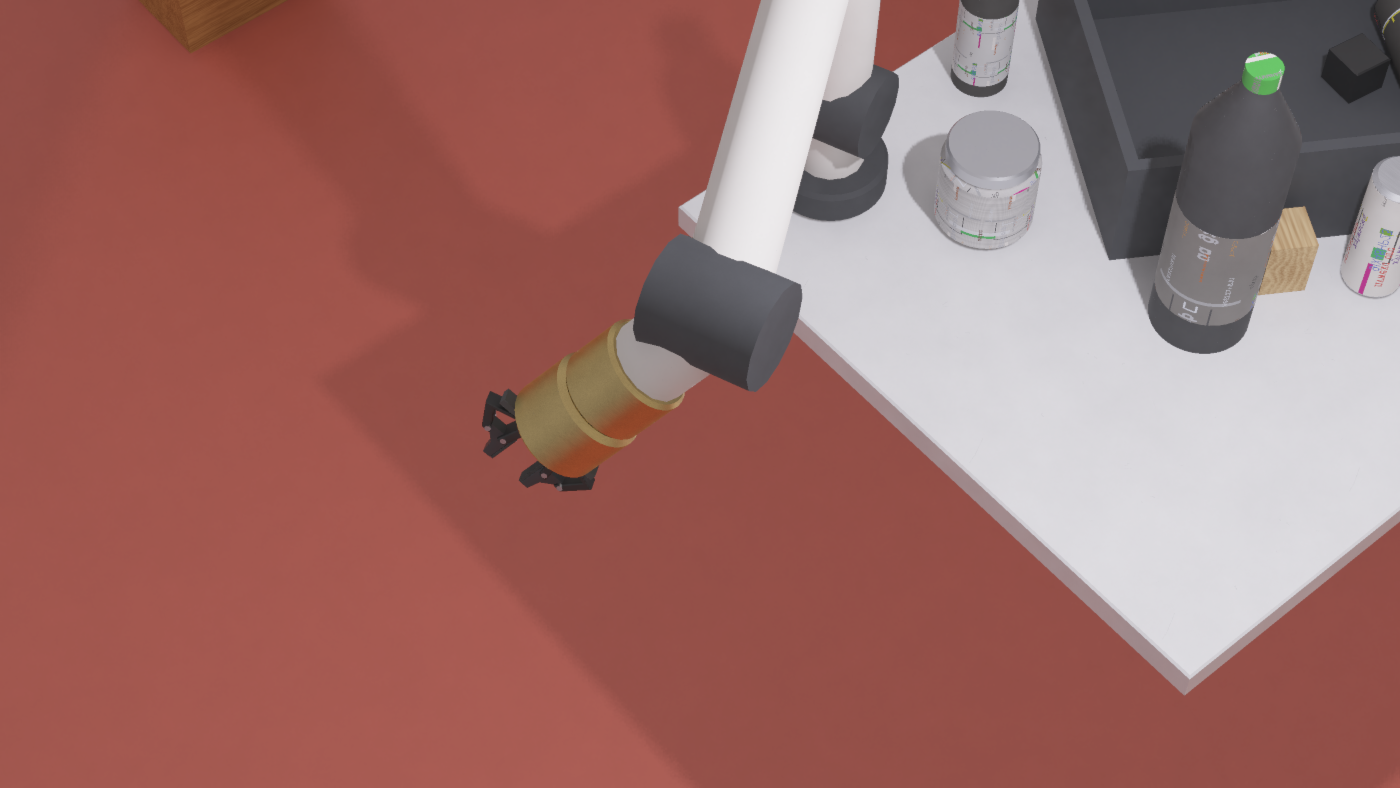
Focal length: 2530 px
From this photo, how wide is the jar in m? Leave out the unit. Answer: 0.09
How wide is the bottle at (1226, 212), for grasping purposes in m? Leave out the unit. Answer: 0.09
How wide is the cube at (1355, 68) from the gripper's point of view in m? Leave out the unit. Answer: 0.06
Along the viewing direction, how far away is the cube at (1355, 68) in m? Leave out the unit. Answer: 2.32
